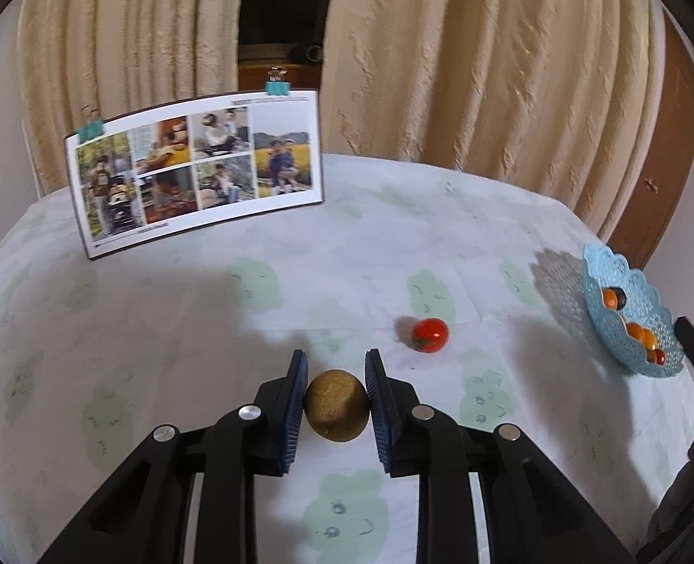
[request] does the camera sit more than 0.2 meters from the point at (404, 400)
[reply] no
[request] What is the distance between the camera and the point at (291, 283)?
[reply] 0.239 meters
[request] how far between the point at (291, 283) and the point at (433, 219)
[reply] 0.211 meters
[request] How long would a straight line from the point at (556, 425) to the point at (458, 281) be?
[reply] 0.167 meters
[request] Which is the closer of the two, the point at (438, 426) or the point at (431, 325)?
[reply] the point at (438, 426)
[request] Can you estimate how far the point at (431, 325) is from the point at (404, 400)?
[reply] 0.123 meters
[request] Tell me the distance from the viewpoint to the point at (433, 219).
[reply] 0.352 meters
